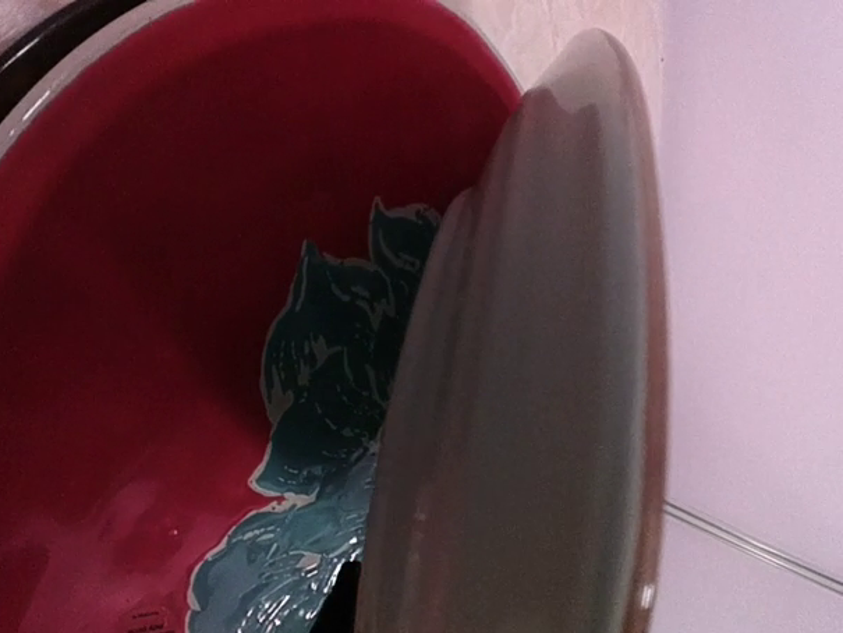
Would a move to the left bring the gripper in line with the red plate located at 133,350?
Yes.
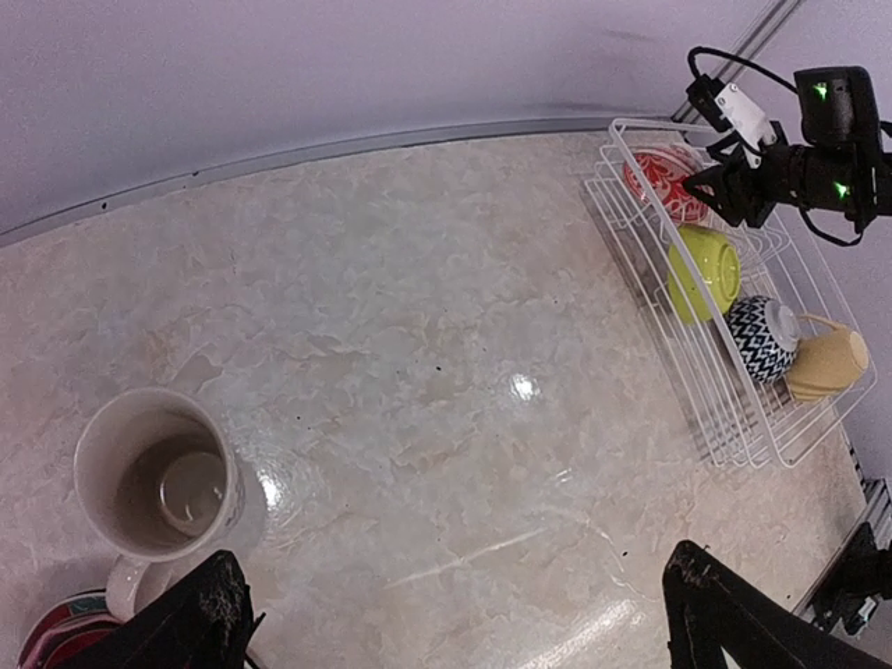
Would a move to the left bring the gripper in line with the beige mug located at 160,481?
Yes.
